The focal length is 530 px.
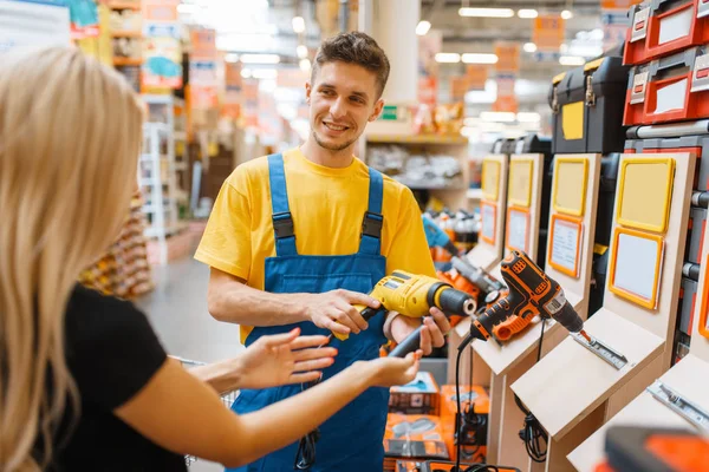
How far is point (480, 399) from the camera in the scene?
2.94 meters

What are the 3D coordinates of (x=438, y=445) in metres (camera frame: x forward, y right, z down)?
(2.67, 0.42, 1.05)

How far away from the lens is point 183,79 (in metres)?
10.3

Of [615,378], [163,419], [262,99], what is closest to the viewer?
[163,419]

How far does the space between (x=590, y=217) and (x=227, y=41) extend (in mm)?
15419

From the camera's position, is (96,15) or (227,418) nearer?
(227,418)

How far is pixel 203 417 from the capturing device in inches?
35.2

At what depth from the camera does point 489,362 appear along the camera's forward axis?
7.04 ft

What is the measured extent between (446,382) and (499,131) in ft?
82.3

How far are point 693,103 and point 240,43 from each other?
51.6ft

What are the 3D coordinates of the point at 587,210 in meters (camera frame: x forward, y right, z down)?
(1.91, 0.83, -0.09)

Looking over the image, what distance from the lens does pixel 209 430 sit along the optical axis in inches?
35.4

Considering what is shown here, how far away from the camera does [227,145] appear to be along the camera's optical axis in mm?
15320

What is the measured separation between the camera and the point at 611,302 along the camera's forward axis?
177 centimetres

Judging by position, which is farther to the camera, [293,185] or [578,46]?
[578,46]

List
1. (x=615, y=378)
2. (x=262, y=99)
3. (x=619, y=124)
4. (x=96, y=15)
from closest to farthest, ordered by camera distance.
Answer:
(x=615, y=378) < (x=619, y=124) < (x=96, y=15) < (x=262, y=99)

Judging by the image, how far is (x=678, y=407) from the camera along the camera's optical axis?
1284 millimetres

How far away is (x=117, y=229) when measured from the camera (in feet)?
2.99

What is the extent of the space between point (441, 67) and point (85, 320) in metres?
20.0

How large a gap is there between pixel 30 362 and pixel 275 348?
1.92ft

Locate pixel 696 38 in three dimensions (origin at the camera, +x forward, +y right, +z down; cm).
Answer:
(149, 95, -55)

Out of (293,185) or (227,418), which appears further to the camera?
(293,185)

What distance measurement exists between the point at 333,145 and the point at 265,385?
2.67 feet
